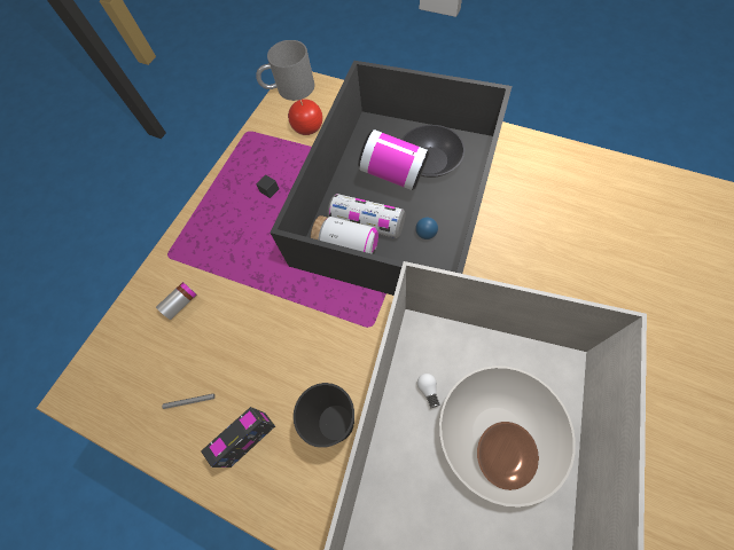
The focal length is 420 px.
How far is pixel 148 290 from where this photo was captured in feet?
2.490

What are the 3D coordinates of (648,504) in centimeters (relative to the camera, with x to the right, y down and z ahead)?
(38.0, 31.0, 56.2)

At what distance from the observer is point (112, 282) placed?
5.897ft

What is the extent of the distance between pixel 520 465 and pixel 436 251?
360 millimetres

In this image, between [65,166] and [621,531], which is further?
[65,166]

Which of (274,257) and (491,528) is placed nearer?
(491,528)

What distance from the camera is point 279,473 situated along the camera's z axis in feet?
2.010

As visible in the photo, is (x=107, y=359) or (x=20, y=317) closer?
(x=107, y=359)

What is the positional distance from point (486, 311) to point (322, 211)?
0.365 metres

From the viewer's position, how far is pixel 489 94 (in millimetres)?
761

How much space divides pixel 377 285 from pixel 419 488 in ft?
1.019

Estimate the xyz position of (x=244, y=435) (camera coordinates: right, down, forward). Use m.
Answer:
(-0.167, 0.221, 0.570)

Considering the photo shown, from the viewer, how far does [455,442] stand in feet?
1.943

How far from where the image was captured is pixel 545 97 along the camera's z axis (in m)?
2.055

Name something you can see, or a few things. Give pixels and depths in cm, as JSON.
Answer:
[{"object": "bowl", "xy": [516, 405], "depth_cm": 61.9}, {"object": "can", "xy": [368, 214], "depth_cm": 72.8}, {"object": "cup", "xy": [323, 415], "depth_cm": 63.9}]

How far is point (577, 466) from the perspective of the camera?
0.584m

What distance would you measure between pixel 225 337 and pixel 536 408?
1.660ft

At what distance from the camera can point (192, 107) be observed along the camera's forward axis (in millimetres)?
2217
